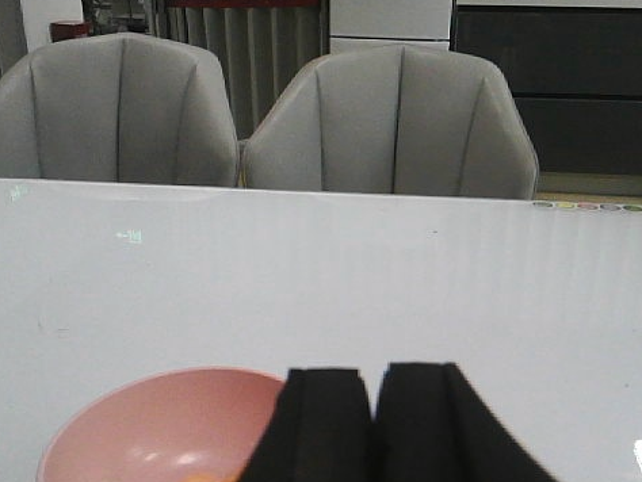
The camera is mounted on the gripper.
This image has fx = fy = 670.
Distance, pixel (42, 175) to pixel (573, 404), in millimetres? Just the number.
1033
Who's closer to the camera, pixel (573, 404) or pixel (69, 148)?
pixel (573, 404)
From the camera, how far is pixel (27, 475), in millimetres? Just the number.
399
